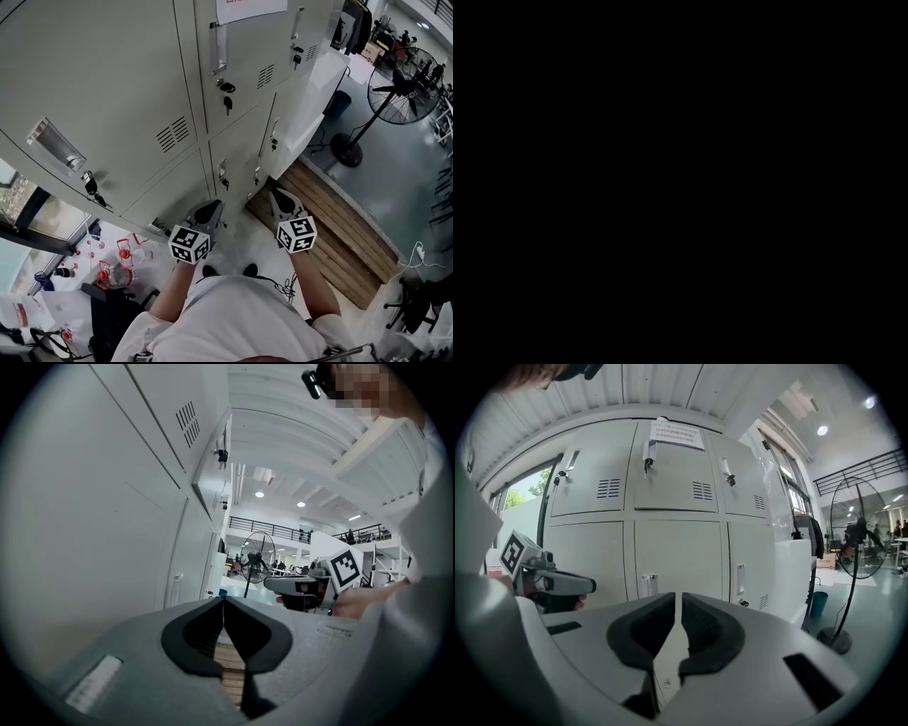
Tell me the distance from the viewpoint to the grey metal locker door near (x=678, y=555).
29.6 centimetres.
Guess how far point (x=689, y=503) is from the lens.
31.1 centimetres.
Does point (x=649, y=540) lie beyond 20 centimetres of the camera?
Yes.
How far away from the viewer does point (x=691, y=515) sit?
31.4 centimetres.
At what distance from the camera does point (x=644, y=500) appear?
27.3 centimetres.
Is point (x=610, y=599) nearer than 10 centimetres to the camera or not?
No.
